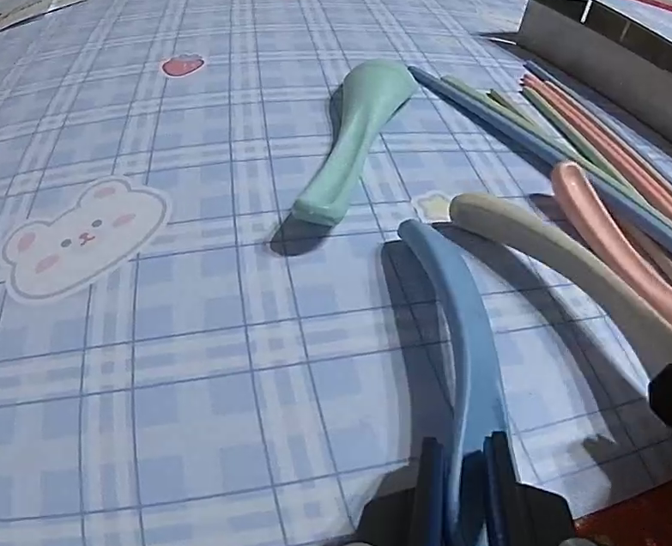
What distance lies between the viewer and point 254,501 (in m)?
0.119

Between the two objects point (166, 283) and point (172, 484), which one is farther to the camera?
point (166, 283)

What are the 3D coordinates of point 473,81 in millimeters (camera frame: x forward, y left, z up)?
(290, -76, 114)

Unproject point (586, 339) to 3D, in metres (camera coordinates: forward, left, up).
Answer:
(0.159, -0.082, -0.021)

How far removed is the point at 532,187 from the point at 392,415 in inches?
5.16

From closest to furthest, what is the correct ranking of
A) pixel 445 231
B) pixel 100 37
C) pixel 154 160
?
1. pixel 445 231
2. pixel 154 160
3. pixel 100 37

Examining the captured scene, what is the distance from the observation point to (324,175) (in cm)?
19.0

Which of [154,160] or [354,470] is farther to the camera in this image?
[154,160]

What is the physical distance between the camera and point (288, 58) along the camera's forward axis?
289 mm

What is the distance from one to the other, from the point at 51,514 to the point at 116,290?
0.074 metres

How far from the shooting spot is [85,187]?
0.198 meters

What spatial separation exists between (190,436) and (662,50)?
0.404 m

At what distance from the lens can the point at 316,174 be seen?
195mm

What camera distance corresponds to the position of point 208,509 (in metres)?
0.117

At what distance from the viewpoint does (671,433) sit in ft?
0.439

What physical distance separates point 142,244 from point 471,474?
13.2 cm

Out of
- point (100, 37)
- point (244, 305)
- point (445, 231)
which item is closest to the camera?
point (244, 305)

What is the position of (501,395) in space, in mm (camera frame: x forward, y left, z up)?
(124, -41, -30)

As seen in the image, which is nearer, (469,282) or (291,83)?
(469,282)

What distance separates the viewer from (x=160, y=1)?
36.6 centimetres

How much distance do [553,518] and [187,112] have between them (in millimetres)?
230

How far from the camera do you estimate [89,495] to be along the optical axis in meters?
0.116

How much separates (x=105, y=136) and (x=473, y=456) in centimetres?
20.9
